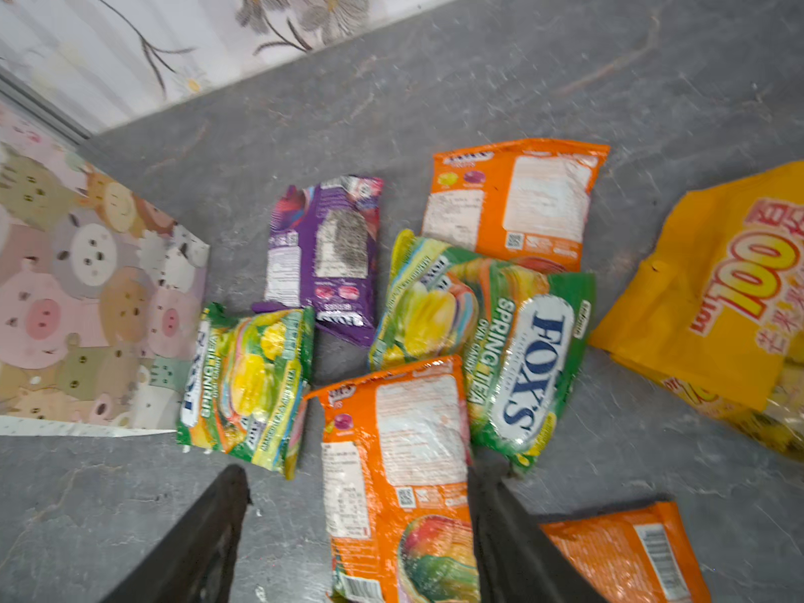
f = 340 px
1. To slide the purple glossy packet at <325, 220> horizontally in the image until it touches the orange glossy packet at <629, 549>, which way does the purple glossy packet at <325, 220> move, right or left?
right
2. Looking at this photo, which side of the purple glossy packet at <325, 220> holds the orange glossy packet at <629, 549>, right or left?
right
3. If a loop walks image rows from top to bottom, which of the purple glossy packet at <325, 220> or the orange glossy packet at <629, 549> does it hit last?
the orange glossy packet
